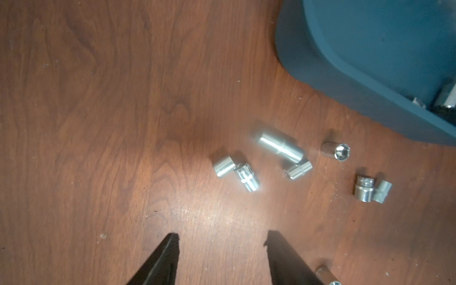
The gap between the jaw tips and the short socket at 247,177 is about three inches.
